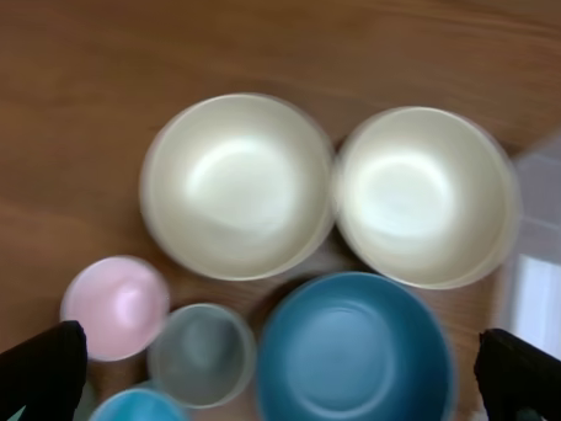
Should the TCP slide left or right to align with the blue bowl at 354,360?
Right
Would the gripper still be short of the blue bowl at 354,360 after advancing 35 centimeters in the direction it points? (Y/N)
N
